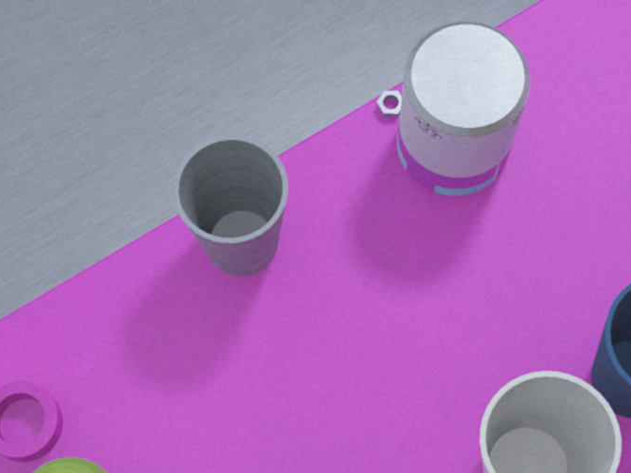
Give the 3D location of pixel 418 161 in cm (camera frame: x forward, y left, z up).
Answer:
(87.2, -6.5, 4.7)

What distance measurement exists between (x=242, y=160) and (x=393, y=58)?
37.21 inches

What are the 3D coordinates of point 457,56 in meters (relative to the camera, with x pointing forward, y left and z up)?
(0.817, -0.084, 0.106)

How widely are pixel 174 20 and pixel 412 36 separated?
305mm

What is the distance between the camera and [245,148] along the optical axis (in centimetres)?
81.9

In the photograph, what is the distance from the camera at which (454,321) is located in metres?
0.880

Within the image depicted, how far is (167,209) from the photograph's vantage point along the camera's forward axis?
169.2cm

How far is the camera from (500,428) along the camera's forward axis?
83.3 centimetres

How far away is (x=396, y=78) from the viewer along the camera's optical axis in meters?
1.742

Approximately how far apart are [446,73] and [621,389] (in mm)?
208

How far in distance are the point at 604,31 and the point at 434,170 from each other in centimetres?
17.3

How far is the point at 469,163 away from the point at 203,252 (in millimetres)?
182

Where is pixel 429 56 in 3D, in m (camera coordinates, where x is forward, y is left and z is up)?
(0.817, -0.067, 0.106)

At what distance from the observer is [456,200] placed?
2.971 ft

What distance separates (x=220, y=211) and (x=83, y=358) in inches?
5.01

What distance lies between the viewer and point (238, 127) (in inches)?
67.89

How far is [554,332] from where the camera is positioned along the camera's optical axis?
87.7cm

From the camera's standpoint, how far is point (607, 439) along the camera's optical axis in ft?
2.531

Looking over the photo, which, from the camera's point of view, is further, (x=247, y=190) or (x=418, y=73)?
(x=247, y=190)
